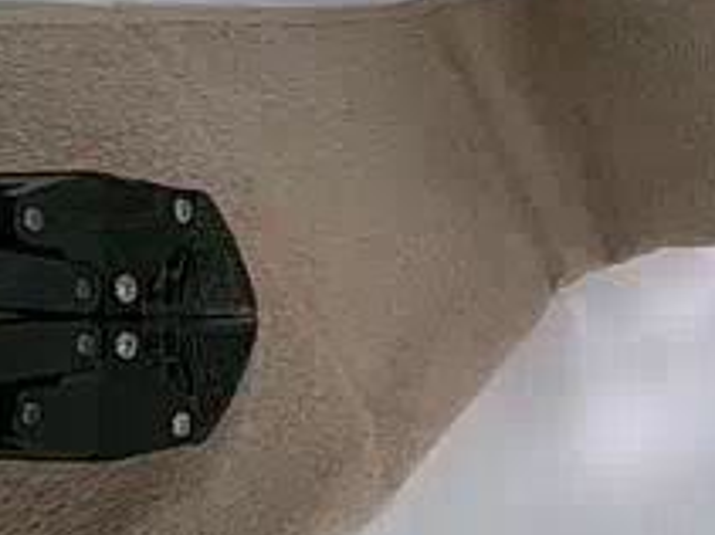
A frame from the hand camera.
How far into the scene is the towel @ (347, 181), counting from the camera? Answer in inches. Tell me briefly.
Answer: Approximately 11.0 inches.
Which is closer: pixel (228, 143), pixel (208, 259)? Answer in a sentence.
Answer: It's pixel (208, 259).
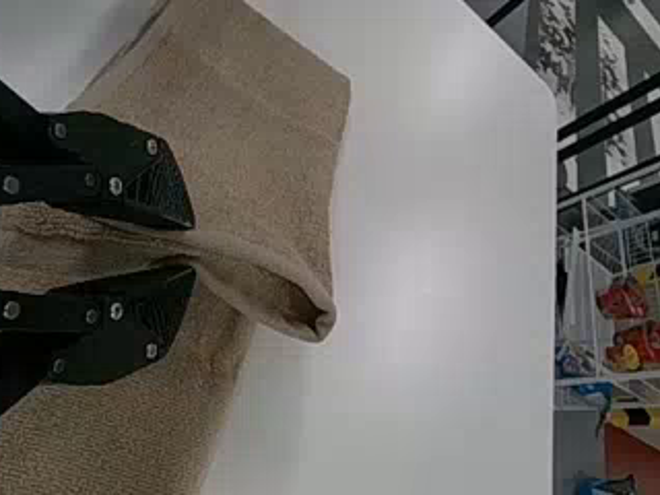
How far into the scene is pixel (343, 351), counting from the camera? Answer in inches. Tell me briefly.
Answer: Approximately 13.6 inches.
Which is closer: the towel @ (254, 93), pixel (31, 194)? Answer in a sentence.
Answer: It's pixel (31, 194).
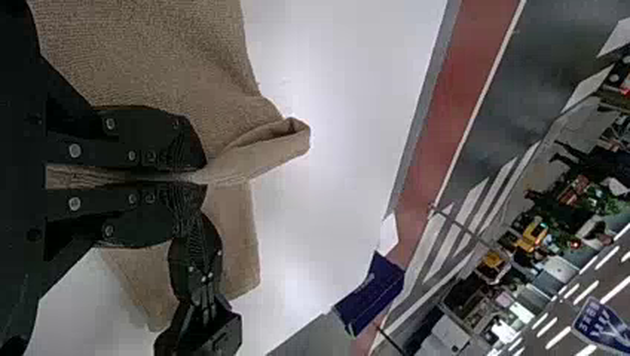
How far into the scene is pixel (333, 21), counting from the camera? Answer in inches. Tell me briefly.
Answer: Approximately 13.8 inches.
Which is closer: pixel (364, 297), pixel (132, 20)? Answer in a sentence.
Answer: It's pixel (132, 20).
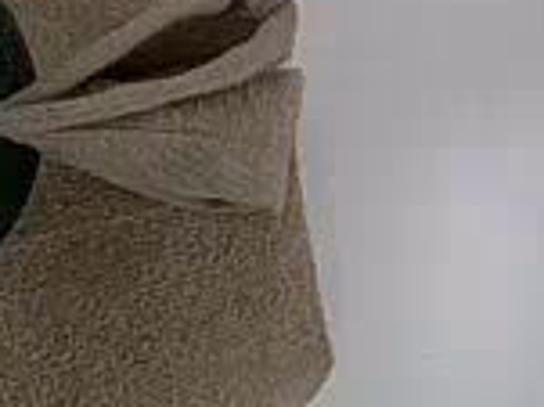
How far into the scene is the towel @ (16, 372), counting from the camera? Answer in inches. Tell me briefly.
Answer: Approximately 9.5 inches.
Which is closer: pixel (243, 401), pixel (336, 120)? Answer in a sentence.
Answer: It's pixel (243, 401).
